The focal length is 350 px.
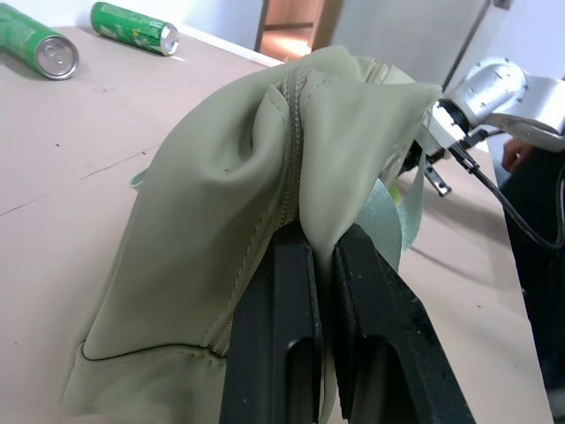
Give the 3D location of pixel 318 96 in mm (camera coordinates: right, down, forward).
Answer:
(9, -31, 93)

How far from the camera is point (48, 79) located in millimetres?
416

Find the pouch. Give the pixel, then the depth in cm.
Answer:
(229, 202), 8.7 cm

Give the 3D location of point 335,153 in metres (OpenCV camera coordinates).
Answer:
(0.012, -0.014, 0.084)

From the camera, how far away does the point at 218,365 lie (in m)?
0.102

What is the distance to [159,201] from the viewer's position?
87 millimetres

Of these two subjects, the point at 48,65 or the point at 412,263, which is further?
the point at 48,65

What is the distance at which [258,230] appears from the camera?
9.3 cm

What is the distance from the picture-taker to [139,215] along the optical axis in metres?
0.088

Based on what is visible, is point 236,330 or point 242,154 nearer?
point 236,330

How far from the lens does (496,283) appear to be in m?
0.322

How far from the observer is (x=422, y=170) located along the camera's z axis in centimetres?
24.5

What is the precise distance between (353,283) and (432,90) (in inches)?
3.14

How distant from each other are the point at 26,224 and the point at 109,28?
490 millimetres

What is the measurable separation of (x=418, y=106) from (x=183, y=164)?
7.3 centimetres

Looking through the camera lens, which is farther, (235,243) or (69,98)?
(69,98)

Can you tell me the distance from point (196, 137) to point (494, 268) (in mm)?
350

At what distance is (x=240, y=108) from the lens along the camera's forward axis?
0.324 feet
